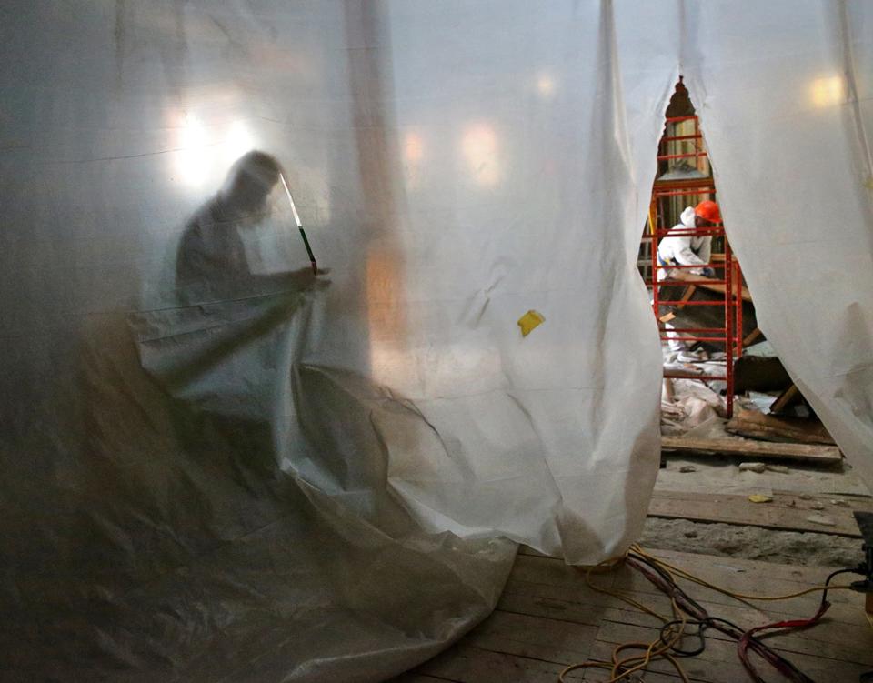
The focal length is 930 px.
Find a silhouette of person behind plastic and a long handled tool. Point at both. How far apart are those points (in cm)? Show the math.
Silhouette of person behind plastic: at (223, 239), depth ~ 421.8 cm
Long handled tool: at (299, 225), depth ~ 436.9 cm
Offset in the image plane ~ 33.4 cm
Depth offset = 436.9 - 421.8 = 15.1 cm
Total distance = sqrt(offset in the image plane**2 + depth offset**2) = sqrt(33.4**2 + 15.1**2) = 36.7 cm
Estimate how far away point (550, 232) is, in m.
4.47
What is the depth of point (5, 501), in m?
3.78
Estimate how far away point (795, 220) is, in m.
4.30
